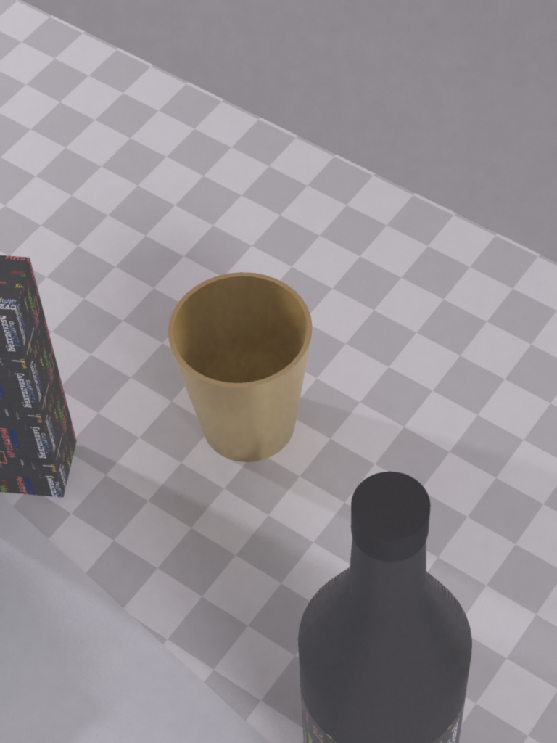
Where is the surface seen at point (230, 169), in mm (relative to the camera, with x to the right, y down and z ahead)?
(-34, -142, 1107)

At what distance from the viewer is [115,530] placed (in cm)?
94.0

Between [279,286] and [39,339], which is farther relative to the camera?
[279,286]

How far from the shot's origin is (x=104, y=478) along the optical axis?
96.1 cm

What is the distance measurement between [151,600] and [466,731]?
0.640 ft

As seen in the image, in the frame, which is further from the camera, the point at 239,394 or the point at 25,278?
the point at 239,394

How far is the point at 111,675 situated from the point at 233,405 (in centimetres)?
16.6

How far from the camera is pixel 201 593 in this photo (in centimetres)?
91.3

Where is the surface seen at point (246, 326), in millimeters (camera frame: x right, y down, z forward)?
(-20, -27, 955)

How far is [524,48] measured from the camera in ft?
7.705

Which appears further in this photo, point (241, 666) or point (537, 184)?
point (537, 184)

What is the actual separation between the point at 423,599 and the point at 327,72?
1776 mm

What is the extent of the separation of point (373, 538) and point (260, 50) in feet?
6.109

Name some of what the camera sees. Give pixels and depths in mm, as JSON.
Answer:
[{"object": "bottle", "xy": [384, 631], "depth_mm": 639}]

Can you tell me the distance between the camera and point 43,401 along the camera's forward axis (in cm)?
88.5

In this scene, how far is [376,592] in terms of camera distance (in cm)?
62.0

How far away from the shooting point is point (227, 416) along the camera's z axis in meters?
0.913

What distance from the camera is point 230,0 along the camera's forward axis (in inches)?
95.83
